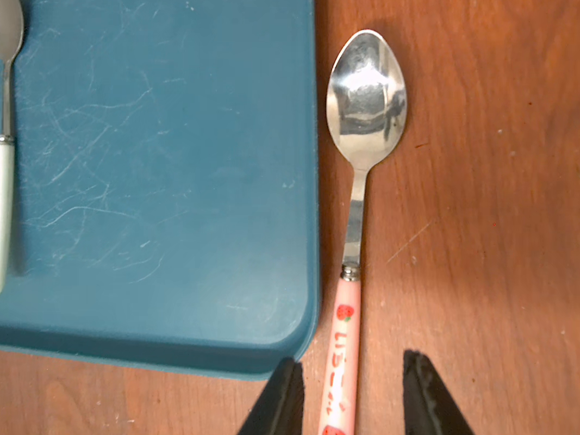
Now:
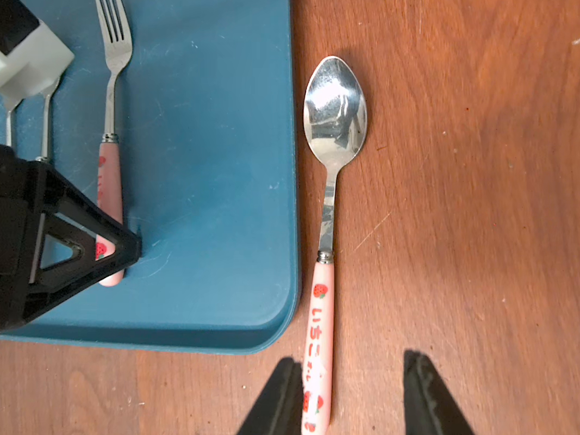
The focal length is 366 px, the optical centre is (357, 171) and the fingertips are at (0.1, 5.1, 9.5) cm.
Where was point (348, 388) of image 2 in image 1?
[373, 419]
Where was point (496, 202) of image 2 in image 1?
[560, 218]
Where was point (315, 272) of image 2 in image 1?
[338, 290]
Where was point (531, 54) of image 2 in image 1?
out of view
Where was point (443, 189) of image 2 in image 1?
[495, 198]
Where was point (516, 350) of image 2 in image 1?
[575, 390]
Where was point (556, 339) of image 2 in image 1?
out of view
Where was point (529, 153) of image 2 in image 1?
out of view
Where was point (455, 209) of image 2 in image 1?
[510, 223]
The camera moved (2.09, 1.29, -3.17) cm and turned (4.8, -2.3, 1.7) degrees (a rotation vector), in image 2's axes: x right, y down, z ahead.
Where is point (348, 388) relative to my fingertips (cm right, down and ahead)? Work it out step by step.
In image 1: (373, 419)
Lens distortion: small
With the camera's turn undone = (373, 419) rotated by (-4.8, 2.3, -1.7) degrees = (398, 467)
Disparity in y = 467 - 388 = 79 px
Pixels from centre = 467 - 171 = 296 px
Depth = (focal length * move down - pixels from centre * move ahead) / disparity = (366 * 1.29 - 296 * (-3.17)) / 79 = (472.14 - (-938.32)) / 79 = 1410.46 / 79 = 17.9 cm
Right of the camera: about -0.4 cm
Down from the camera: about 9.9 cm
Offset = (right, down, depth) - fingertips = (-0.4, 9.9, 17.9) - (0.1, 5.1, 9.5) = (-0.5, 4.8, 8.4) cm
Between the fingers? no
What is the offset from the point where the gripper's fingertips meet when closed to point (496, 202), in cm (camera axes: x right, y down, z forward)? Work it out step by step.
In image 1: (560, 218)
Lens distortion: small
With the camera's turn undone = (560, 218) rotated by (-4.8, 2.3, -1.7) degrees = (585, 245)
Disparity in x = 585 - 496 = 89 px
Pixels from centre = 585 - 357 = 228 px
Depth = (focal length * move right - pixels from centre * move ahead) / disparity = (366 * 2.09 - 228 * (-3.17)) / 89 = (764.94 - (-722.76)) / 89 = 1487.7 / 89 = 16.7 cm
Right of the camera = (x - centre x) * depth / focal length = (496 - 357) * 16.7 / 366 = 6.3 cm
Down from the camera = (y - centre y) * depth / focal length = (202 - 171) * 16.7 / 366 = 1.4 cm
Offset = (right, down, depth) - fingertips = (6.3, 1.4, 16.7) - (0.1, 5.1, 9.5) = (6.2, -3.7, 7.2) cm
Between the fingers? no
